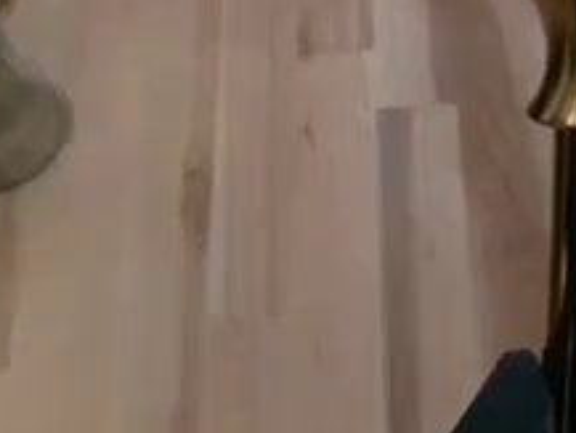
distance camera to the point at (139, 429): 42.8 centimetres
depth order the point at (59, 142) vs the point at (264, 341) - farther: The point at (59, 142)
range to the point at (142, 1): 54.4 centimetres
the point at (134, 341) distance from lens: 44.9 centimetres
